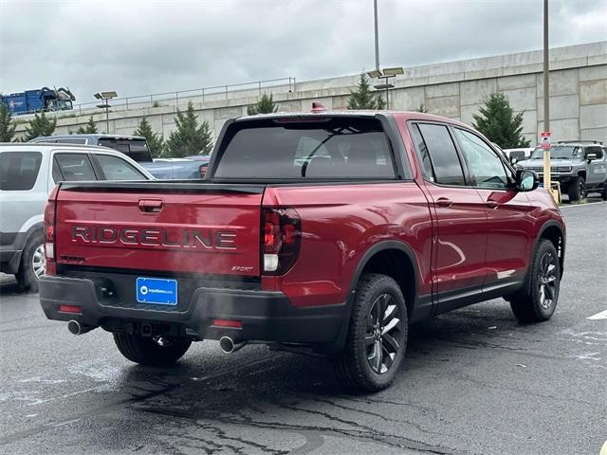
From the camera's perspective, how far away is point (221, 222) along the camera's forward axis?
16.3 feet

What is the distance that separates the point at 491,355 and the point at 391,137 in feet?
6.33

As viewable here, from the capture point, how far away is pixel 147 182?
549 cm

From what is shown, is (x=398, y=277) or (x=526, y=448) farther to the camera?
(x=398, y=277)

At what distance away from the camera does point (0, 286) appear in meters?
11.3

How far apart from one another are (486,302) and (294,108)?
42.8m

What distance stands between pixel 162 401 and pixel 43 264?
5.65m

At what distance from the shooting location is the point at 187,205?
5.10 meters

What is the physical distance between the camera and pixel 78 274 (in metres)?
5.60

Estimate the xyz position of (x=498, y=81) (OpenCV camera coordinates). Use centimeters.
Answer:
(979, -736, 4403)

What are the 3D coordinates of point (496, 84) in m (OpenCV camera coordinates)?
(9.71, -7.18, 44.09)

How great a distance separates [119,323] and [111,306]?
0.44ft

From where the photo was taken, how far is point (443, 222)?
638 centimetres

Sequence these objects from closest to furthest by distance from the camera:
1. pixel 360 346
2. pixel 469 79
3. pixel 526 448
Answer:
pixel 526 448, pixel 360 346, pixel 469 79

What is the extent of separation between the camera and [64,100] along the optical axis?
63.4m

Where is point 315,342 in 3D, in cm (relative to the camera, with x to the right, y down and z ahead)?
(7, 68, 514)

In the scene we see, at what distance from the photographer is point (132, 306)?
5277 millimetres

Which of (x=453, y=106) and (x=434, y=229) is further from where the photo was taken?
(x=453, y=106)

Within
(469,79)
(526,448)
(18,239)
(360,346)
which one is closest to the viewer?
(526,448)

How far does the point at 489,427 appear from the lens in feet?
16.1

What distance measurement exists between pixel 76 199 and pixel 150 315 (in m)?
0.97

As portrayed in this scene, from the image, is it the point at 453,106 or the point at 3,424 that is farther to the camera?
the point at 453,106

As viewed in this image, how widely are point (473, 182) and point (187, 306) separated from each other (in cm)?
302
